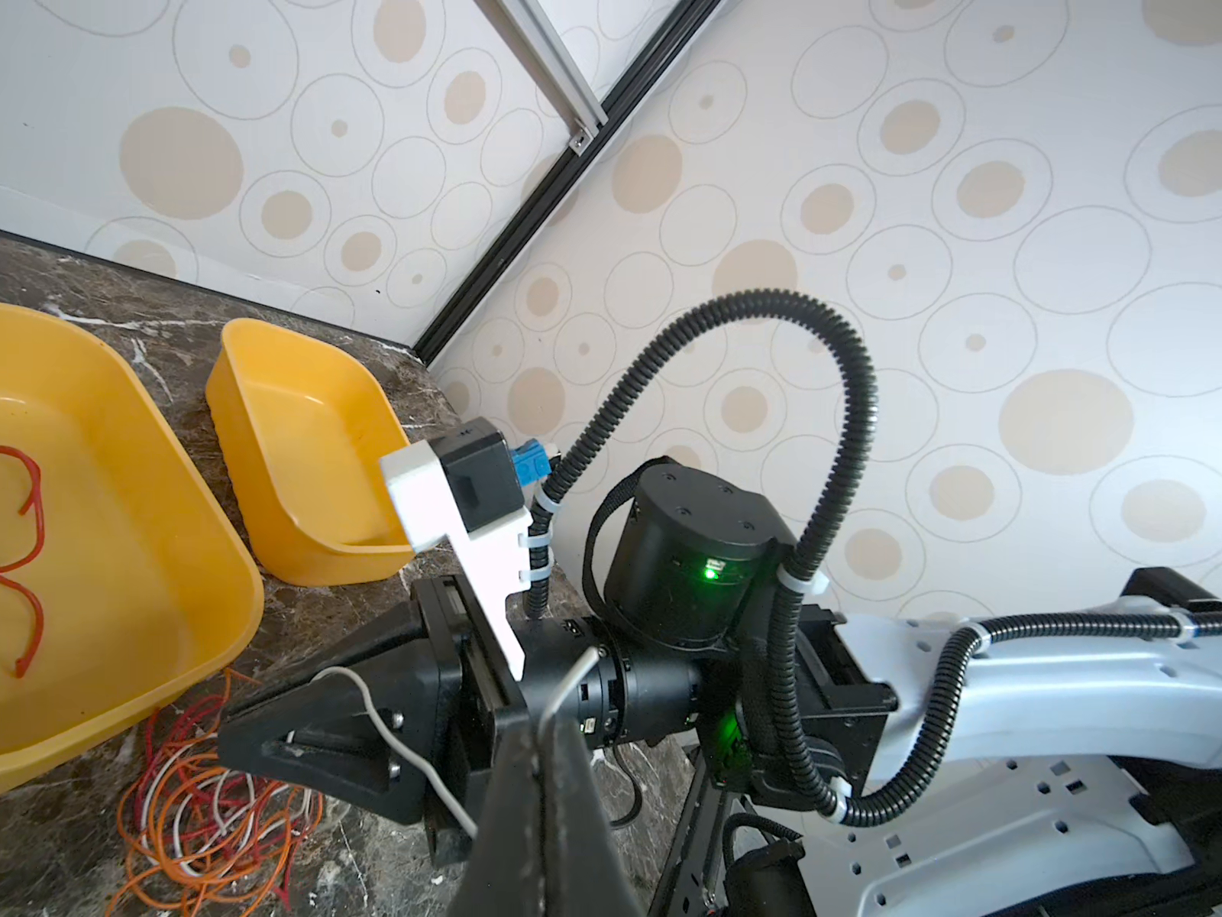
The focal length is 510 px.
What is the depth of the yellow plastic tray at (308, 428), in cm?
49.0
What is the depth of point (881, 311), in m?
0.62
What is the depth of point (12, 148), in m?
0.42
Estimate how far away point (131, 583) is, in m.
0.31
